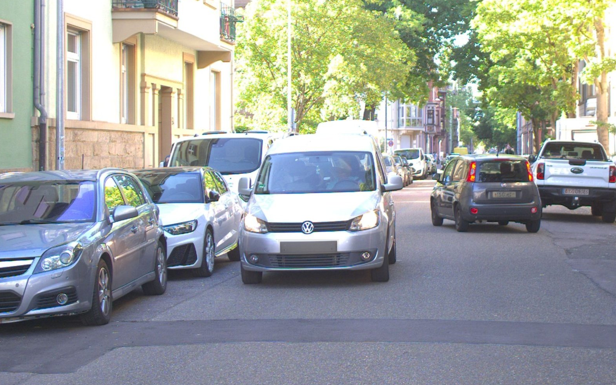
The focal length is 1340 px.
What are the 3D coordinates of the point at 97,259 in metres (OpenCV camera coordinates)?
(-1.85, 0.58, 11.73)

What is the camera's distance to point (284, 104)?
64.7 meters

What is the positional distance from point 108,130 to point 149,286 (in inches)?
570

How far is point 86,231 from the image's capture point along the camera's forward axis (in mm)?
12193

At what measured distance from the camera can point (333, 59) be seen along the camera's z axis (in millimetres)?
59559

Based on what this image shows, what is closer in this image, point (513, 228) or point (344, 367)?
point (344, 367)

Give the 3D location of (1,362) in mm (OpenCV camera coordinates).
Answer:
(-2341, 1285, 10208)

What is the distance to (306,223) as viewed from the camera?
15.7 m

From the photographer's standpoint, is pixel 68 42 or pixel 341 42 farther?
pixel 341 42

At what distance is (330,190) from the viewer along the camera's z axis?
17.9 m

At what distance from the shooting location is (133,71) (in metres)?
29.9

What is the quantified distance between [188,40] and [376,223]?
19.0 m

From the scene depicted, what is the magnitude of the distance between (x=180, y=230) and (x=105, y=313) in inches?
183

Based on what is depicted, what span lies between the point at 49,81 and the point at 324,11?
36187 millimetres

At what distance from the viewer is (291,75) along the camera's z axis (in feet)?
198

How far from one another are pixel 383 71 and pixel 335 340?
4729 cm

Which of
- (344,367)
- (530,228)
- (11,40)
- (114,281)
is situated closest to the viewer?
(344,367)

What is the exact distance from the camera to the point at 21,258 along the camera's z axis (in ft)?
37.6

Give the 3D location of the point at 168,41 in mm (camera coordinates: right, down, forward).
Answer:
(-3408, -3644, 32497)

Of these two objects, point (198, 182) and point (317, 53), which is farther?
point (317, 53)

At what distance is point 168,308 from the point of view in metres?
13.7

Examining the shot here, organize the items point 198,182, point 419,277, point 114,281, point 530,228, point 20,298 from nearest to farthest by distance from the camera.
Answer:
1. point 20,298
2. point 114,281
3. point 419,277
4. point 198,182
5. point 530,228

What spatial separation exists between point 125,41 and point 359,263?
49.1ft
